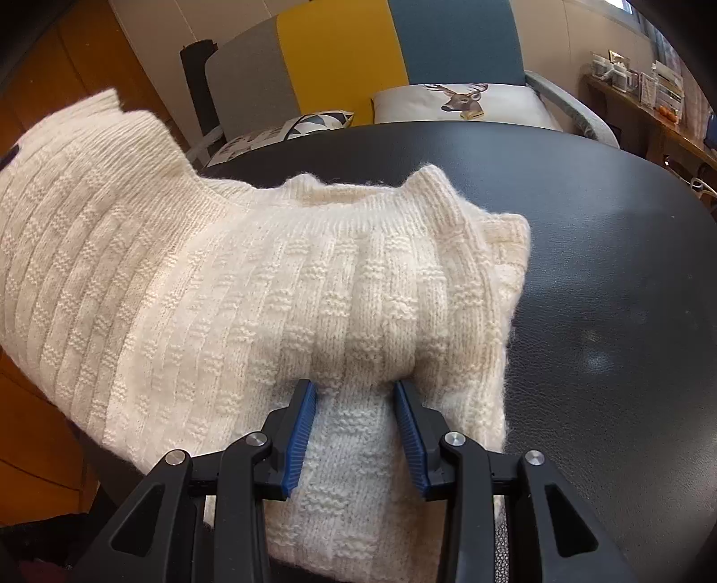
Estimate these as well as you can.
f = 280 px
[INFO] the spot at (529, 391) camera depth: 0.128m.
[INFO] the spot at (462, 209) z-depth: 0.132m.
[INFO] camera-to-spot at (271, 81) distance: 0.692m.
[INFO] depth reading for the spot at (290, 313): 0.136m.
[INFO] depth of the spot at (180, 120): 1.079m.
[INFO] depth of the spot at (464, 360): 0.102m.
